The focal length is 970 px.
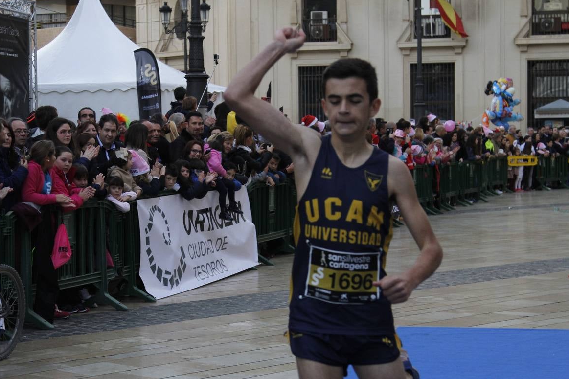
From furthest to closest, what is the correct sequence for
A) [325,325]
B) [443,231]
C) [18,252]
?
1. [443,231]
2. [18,252]
3. [325,325]

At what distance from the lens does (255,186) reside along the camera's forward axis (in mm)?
12774

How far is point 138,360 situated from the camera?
7285 millimetres

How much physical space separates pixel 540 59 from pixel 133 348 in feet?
106

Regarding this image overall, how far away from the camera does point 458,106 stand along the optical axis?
37.9 m

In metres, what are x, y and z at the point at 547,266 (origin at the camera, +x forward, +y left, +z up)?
(12.12, -3.29, -0.97)

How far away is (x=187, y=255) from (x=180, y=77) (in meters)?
12.1

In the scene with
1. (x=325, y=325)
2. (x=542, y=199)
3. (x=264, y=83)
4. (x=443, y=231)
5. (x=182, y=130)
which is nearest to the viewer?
(x=325, y=325)

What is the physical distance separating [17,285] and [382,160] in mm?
4458

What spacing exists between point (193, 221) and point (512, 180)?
1918 cm

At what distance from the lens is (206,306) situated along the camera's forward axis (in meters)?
9.71

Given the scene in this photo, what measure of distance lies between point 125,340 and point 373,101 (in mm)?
4815

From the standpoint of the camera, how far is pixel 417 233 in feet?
12.4

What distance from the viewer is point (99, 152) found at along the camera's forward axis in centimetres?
999

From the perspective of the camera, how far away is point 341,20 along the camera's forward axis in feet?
126

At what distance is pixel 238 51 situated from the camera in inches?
1518

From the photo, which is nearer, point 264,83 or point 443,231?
point 443,231

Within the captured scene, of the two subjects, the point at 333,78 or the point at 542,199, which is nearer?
the point at 333,78

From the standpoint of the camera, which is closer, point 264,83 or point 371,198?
point 371,198

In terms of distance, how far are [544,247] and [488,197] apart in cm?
1165

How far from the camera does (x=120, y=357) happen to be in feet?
24.2

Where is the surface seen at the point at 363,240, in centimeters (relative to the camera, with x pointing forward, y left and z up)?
(370, -30, -19)

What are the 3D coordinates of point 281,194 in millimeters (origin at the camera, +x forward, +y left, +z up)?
(13680, 48, -69)
